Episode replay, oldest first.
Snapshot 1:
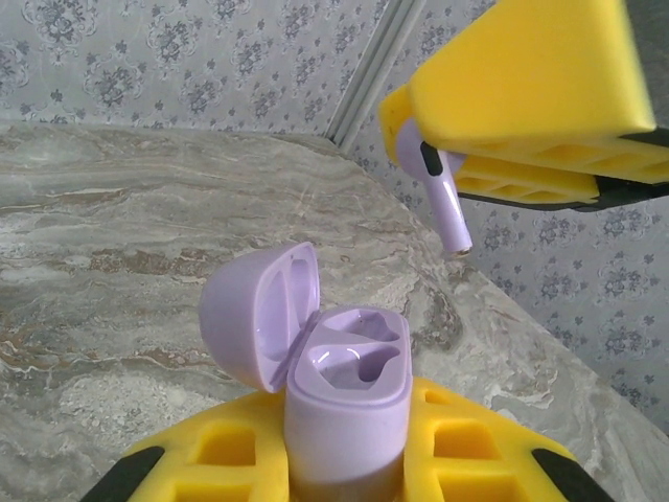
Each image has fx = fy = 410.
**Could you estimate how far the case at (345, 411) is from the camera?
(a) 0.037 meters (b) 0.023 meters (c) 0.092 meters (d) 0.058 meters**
(d) 0.058 meters

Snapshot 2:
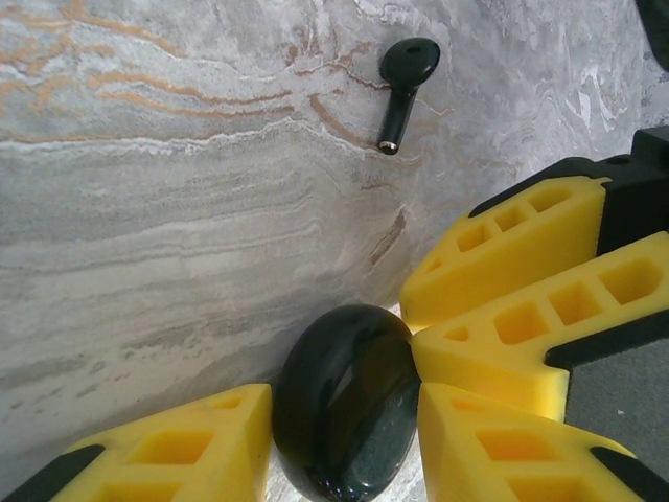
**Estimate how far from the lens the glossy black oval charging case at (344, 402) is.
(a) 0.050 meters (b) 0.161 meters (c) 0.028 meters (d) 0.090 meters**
(d) 0.090 meters

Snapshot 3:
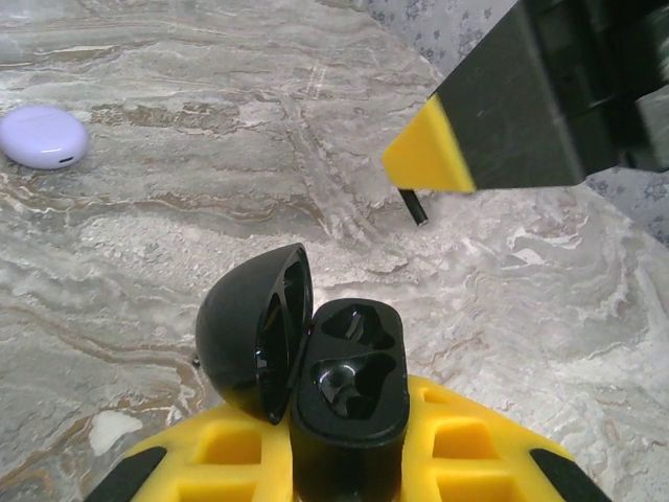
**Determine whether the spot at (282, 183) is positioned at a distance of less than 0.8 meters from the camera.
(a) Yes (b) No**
(a) Yes

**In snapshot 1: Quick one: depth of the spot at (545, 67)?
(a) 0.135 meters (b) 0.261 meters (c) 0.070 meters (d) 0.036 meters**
(c) 0.070 meters

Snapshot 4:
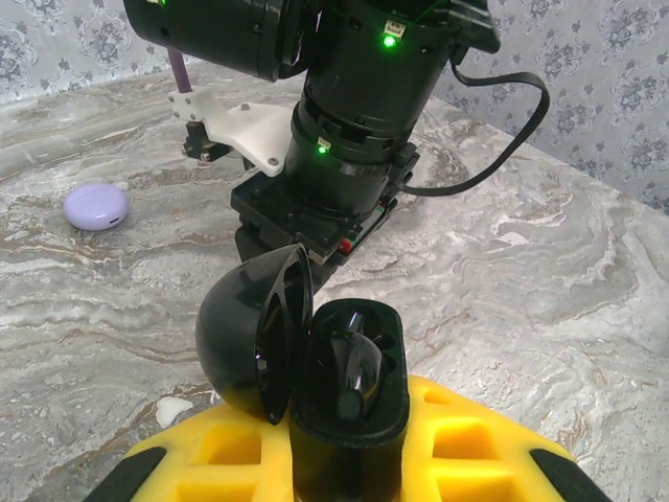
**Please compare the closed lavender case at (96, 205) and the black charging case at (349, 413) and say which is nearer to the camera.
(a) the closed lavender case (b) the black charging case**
(b) the black charging case

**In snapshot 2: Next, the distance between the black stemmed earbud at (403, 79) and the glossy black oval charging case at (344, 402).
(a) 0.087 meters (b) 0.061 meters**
(a) 0.087 meters

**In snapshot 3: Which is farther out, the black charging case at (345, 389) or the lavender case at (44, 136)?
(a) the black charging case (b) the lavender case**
(b) the lavender case

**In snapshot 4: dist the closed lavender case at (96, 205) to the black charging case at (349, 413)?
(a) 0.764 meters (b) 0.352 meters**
(b) 0.352 meters

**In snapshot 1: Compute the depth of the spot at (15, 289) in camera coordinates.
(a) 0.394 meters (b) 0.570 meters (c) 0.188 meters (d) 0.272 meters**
(d) 0.272 meters

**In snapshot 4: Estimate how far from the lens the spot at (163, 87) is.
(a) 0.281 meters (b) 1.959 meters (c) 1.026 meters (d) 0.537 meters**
(d) 0.537 meters

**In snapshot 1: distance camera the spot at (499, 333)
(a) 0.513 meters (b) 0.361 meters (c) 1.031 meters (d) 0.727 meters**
(a) 0.513 meters

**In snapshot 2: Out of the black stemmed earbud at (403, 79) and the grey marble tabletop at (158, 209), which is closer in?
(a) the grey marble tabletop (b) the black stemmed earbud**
(a) the grey marble tabletop

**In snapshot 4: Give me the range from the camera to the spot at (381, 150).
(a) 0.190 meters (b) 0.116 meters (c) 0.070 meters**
(a) 0.190 meters

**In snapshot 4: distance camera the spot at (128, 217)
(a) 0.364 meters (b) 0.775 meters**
(a) 0.364 meters

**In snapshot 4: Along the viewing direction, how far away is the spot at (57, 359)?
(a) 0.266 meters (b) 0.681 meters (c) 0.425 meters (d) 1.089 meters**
(a) 0.266 meters

